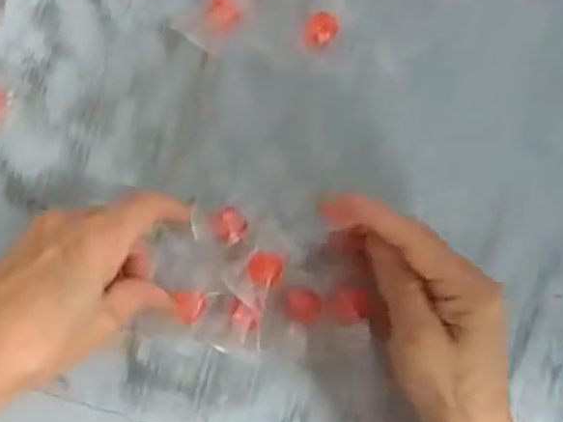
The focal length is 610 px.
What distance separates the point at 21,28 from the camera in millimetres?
365

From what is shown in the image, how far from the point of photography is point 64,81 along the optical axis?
14.35 inches

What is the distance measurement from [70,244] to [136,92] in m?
0.143

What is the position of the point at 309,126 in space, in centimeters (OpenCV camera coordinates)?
(1.6, -5.3, 39.0)

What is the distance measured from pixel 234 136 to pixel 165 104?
0.047m

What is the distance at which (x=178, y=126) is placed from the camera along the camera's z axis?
0.374m

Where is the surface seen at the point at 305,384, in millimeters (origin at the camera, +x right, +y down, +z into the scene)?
(14, 104, 365)

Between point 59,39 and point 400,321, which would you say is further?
point 59,39

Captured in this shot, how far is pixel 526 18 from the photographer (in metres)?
0.428

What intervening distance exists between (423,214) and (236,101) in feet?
0.454

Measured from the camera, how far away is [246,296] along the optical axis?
35.3 centimetres

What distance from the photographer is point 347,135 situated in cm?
39.7

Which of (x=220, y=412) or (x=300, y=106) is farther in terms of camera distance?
(x=300, y=106)

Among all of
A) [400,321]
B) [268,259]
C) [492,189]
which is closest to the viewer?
[400,321]

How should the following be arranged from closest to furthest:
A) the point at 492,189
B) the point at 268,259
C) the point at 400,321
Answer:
1. the point at 400,321
2. the point at 268,259
3. the point at 492,189

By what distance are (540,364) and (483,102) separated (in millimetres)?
167

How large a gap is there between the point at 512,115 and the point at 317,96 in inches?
5.04

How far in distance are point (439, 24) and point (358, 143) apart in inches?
3.80

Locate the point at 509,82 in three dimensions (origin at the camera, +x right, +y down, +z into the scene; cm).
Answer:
(14.5, -8.3, 42.3)

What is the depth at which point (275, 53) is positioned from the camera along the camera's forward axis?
391mm

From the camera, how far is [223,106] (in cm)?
38.1

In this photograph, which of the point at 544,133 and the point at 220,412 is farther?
the point at 544,133

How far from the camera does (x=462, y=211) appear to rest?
40.6 cm
